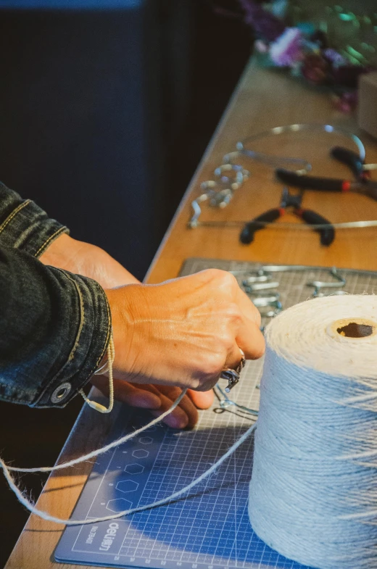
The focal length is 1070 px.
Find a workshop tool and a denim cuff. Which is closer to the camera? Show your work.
Workshop tool: at (297, 212), depth ≈ 126.2 cm
Denim cuff: at (81, 343), depth ≈ 80.5 cm
Depths: 80.5 < 126.2
Answer: denim cuff
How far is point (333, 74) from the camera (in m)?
1.647
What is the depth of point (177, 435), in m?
0.919
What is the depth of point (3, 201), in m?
1.011
